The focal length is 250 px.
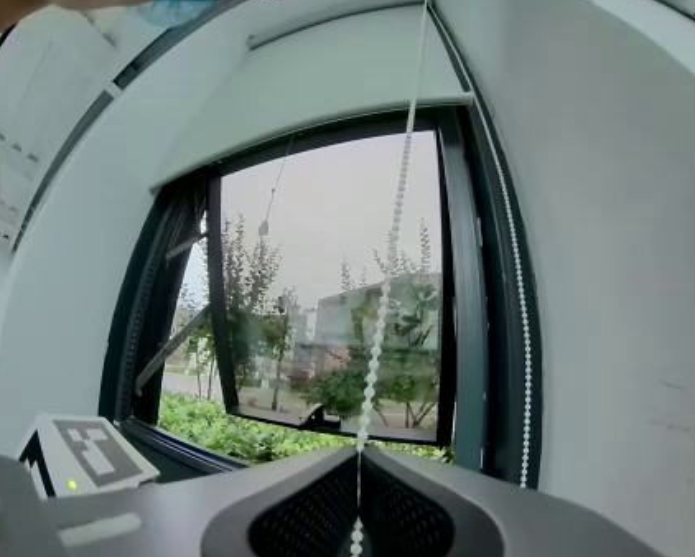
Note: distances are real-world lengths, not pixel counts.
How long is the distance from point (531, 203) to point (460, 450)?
280 millimetres

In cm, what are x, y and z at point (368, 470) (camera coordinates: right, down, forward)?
(0.7, 7.7, 8.1)

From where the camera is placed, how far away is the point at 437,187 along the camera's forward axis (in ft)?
1.675

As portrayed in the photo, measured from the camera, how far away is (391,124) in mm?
541

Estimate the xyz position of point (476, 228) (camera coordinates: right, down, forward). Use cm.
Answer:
(16.9, -7.2, 30.9)

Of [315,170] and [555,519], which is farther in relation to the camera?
[315,170]

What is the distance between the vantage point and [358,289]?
1.886 feet

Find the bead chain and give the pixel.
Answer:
(394,228)

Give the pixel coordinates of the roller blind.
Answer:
(341, 81)

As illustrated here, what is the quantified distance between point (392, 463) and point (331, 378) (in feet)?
1.804

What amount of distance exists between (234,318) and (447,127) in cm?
68.7

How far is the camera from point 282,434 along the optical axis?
66.1 centimetres

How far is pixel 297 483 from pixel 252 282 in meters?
0.658

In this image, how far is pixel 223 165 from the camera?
27.89 inches

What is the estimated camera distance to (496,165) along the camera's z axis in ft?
0.972

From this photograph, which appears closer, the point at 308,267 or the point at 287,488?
the point at 287,488

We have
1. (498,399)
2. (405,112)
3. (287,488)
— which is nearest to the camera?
(287,488)

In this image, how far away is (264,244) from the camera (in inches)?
25.98

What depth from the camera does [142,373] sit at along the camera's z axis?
48.0cm
